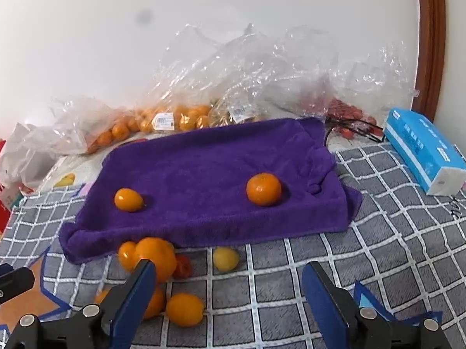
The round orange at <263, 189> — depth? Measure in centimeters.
27 centimeters
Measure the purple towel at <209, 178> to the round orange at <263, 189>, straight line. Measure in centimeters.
10 centimeters
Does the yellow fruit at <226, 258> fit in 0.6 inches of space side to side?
no
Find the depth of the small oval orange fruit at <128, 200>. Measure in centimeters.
30 centimeters
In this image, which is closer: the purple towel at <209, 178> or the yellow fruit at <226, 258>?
the yellow fruit
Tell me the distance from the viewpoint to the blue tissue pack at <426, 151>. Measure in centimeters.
24 centimeters
